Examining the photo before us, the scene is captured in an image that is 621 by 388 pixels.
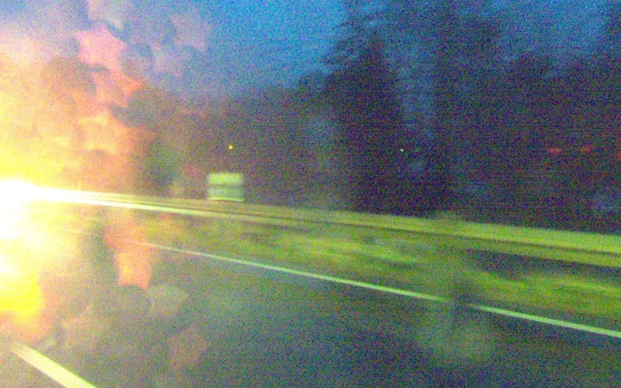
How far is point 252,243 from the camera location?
45.7 m

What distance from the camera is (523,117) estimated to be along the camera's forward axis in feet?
91.3

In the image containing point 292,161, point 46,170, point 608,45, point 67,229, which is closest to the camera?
point 67,229

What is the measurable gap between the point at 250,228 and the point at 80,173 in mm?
43405

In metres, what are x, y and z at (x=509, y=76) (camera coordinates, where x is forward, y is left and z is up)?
(28.43, -10.79, 6.15)

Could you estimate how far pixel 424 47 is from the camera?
1783 inches

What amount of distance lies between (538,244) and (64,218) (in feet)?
73.3

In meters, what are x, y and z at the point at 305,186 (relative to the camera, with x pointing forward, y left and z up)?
(64.09, 0.41, 0.88)

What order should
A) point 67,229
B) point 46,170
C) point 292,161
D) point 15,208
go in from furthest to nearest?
point 292,161 > point 46,170 > point 67,229 > point 15,208

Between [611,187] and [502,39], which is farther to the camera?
[611,187]

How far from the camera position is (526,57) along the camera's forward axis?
90.6ft

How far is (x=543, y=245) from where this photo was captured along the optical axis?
92.7 feet

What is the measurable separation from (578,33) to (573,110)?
5666 millimetres

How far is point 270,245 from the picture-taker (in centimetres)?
4271

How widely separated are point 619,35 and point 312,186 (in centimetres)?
3596

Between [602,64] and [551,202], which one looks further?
[602,64]

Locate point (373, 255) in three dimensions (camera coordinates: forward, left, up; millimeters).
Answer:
(49572, -5804, -5340)

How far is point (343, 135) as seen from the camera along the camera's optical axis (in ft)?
185

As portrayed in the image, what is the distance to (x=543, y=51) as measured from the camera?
86.3ft

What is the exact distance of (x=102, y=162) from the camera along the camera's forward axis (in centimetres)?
5552

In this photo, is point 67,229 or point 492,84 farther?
point 492,84

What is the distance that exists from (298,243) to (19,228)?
119 ft

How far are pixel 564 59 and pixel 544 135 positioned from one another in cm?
596
